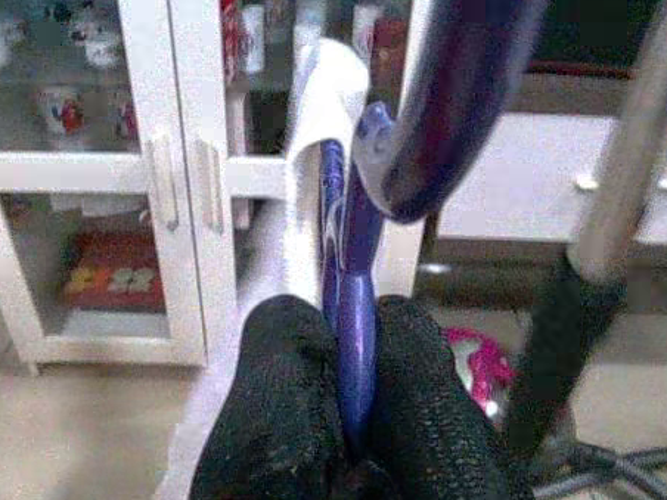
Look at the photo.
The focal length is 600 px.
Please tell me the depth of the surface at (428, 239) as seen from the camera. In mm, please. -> It's roughly 897 mm from the lens.
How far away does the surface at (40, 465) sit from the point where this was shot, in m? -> It's roughly 0.892 m from the lens.
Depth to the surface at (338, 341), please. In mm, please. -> Somewhere near 78 mm.
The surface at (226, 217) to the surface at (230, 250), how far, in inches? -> Around 2.2 in.
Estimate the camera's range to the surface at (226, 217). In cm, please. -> Maybe 84.8 cm.
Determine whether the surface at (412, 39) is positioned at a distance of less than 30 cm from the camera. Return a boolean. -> false
